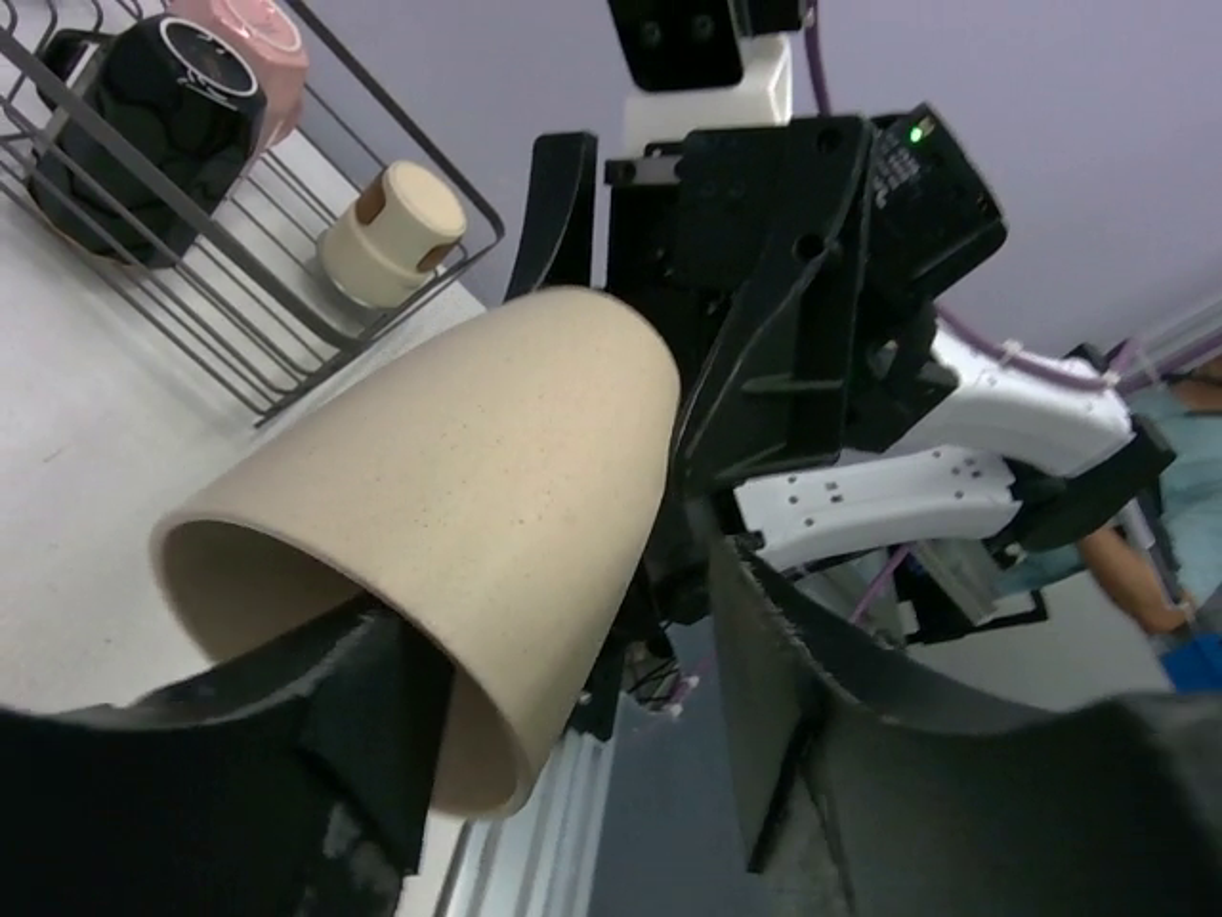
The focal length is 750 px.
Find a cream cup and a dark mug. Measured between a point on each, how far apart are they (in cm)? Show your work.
Cream cup: pixel (392, 230), depth ≈ 49.3 cm
Dark mug: pixel (153, 115), depth ≈ 35.1 cm
Offset across the image ≈ 7.1 cm
Depth offset = 49.3 − 35.1 = 14.2 cm
Distance = √(offset across the image² + depth offset²) = √(7.1² + 14.2²) = 15.9 cm
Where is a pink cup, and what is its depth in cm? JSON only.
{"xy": [249, 50], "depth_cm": 40.2}
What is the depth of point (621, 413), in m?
0.155
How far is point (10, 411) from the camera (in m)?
0.340
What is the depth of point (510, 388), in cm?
13.7
